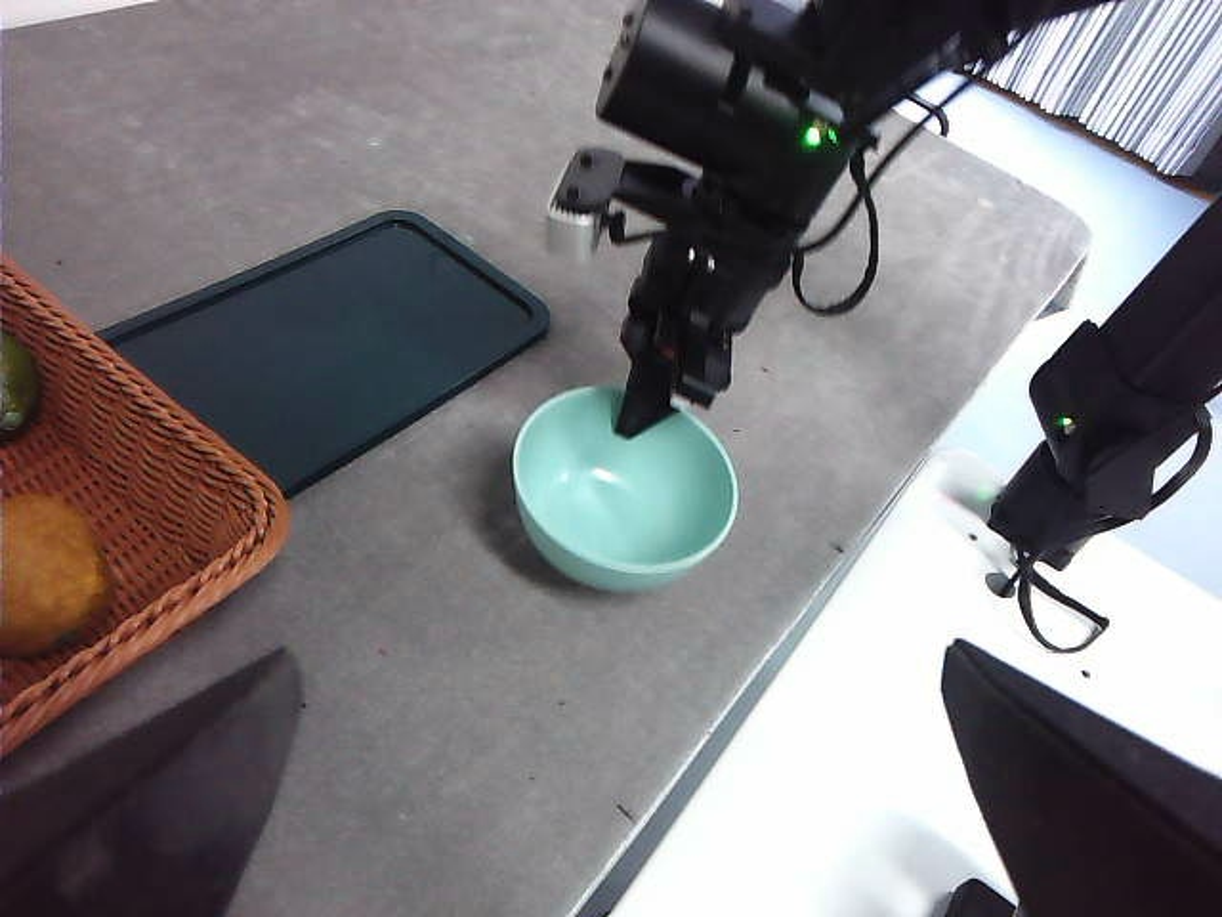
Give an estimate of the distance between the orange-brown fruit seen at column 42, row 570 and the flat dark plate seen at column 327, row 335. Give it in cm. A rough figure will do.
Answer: I'd say 24 cm.
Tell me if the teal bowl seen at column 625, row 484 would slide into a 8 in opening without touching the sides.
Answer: Yes
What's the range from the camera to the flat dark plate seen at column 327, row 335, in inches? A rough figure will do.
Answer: 22 in, roughly.
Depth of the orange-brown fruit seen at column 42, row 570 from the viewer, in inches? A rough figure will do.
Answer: I'd estimate 14 in.
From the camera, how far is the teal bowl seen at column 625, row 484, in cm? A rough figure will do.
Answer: Its depth is about 50 cm.
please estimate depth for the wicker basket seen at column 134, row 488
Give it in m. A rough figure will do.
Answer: That's 0.44 m.
